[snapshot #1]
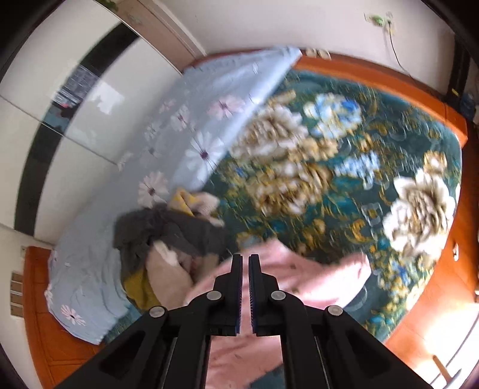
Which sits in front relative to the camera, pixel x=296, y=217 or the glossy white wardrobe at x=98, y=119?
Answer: pixel x=296, y=217
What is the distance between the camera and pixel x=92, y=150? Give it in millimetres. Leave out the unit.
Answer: 984
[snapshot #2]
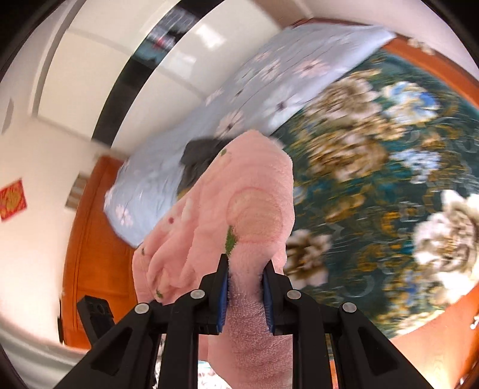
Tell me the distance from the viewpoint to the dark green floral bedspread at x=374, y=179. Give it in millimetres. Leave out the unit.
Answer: 371
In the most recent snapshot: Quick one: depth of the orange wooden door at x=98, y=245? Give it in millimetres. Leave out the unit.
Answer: 1049
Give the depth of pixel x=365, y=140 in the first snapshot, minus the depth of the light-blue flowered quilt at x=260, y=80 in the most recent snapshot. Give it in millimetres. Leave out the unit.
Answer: -377
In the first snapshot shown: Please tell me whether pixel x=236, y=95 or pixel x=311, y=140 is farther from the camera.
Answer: pixel x=236, y=95
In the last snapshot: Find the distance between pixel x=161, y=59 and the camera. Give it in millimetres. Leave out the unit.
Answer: 1073
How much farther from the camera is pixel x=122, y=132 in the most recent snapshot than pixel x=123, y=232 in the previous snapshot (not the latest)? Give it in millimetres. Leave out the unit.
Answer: 988
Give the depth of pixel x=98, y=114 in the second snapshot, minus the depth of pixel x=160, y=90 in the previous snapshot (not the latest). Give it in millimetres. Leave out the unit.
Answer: 176
